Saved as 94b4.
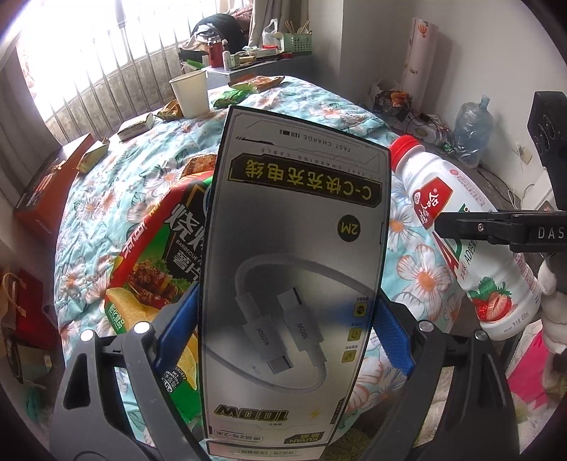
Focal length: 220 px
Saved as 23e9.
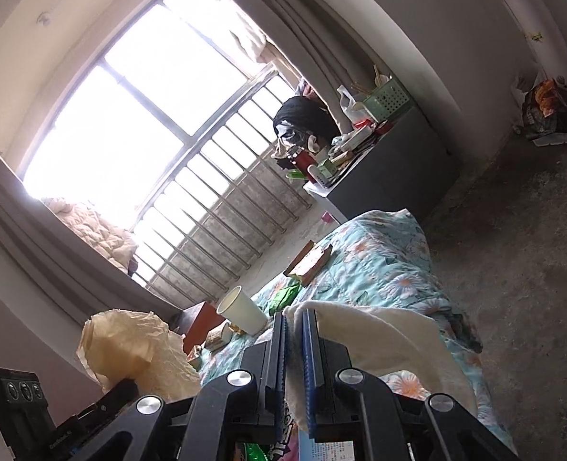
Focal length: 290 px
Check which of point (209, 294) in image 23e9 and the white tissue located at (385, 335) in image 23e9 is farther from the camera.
point (209, 294) in image 23e9

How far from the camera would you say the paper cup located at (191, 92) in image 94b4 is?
about 12.0 inches

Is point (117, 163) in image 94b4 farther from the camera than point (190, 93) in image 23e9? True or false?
false

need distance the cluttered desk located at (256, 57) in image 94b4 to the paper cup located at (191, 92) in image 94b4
about 35.2 inches

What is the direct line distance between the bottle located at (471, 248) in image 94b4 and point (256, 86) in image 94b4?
about 18.1 inches

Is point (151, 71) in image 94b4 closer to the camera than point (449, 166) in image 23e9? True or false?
false

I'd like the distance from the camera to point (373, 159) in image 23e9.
about 42.9 inches

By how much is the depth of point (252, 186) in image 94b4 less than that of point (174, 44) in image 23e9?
78.7 inches

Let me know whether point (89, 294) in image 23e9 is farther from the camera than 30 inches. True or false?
true

